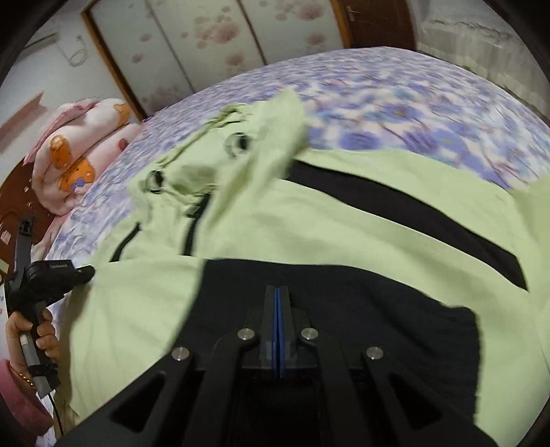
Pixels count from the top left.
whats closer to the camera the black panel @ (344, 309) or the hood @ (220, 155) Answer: The black panel.
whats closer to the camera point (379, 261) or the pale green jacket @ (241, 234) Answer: Point (379, 261).
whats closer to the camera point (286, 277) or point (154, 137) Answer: Point (286, 277).
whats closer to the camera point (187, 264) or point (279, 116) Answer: Point (187, 264).
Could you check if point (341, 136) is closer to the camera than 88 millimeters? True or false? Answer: False.
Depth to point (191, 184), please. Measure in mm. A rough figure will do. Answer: Around 223 millimeters.
